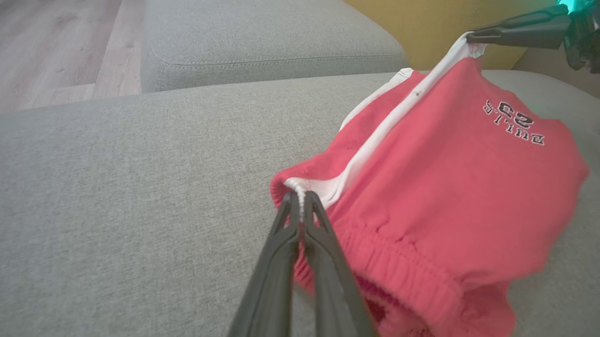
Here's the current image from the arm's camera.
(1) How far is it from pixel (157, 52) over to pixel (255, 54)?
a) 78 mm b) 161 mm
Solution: b
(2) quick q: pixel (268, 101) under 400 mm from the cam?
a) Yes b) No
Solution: a
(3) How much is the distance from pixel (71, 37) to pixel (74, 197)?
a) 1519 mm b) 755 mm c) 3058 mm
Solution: a
